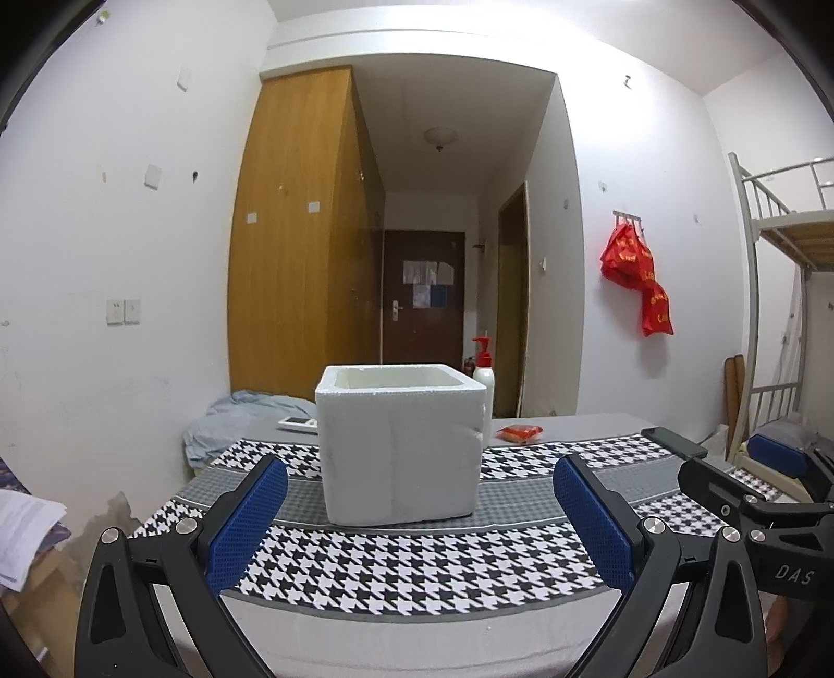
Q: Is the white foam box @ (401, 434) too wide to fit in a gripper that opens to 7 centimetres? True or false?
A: true
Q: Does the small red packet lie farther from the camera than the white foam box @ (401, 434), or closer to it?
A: farther
